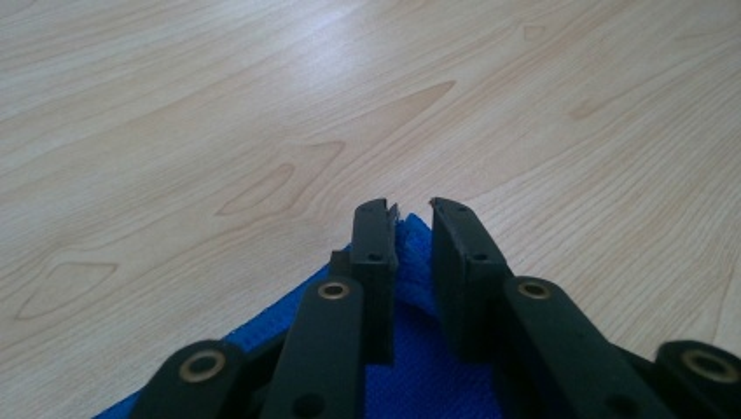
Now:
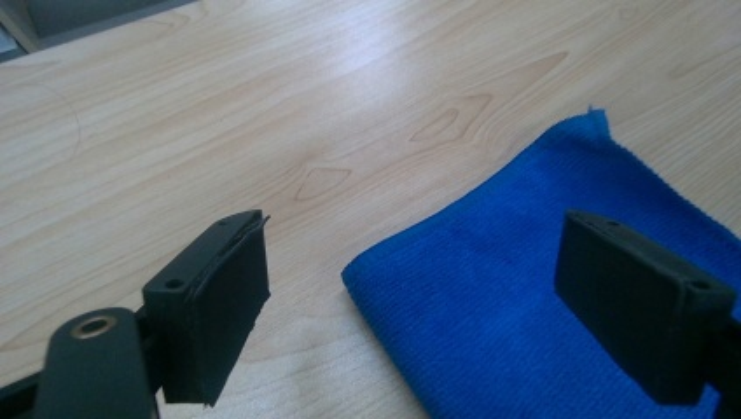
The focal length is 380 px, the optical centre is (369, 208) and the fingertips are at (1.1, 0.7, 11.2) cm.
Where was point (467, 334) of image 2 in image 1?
out of view
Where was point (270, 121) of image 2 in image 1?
[16, 185]
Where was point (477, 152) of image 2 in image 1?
[308, 231]
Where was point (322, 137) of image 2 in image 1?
[89, 210]
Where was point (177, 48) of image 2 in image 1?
out of view
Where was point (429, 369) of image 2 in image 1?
out of view
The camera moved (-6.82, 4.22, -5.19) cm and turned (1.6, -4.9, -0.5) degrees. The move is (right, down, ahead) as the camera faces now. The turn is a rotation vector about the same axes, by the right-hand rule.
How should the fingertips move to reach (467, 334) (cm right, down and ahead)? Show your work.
In image 1: out of view, so can't triangulate
Depth ~ 14.4 cm
Right of the camera = (x - centre x) * depth / focal length = (467 - 369) * 14.4 / 380 = 3.7 cm
Down from the camera = (y - centre y) * depth / focal length = (334 - 208) * 14.4 / 380 = 4.8 cm
From the fingertips = (right, down, depth) - fingertips = (3.7, 4.8, 14.4) - (1.1, 0.7, 11.2) = (2.6, 4.1, 3.2) cm
Would the fingertips close on that exact spot? no
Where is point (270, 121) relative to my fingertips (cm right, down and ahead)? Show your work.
In image 1: (16, 185)
Lens distortion: small
With the camera's turn undone = (16, 185) rotated by (-1.6, 4.9, 0.5) degrees = (73, 194)
Parallax in x = 73 - 270 = -197 px
Pixels from centre = 73 - 369 = -296 px
Depth = (focal length * move right - pixels from centre * move ahead) / parallax = (380 * (-6.82) - (-296) * (-5.19)) / (-197) = (-2591.6 - 1536.24) / (-197) = -4127.84 / (-197) = 21.0 cm
Right of the camera = (x - centre x) * depth / focal length = (270 - 369) * 21.0 / 380 = -5.5 cm
Down from the camera = (y - centre y) * depth / focal length = (121 - 208) * 21.0 / 380 = -4.8 cm
From the fingertips = (right, down, depth) - fingertips = (-5.5, -4.8, 21.0) - (1.1, 0.7, 11.2) = (-6.6, -5.5, 9.8) cm
Would the fingertips close on that exact spot? no
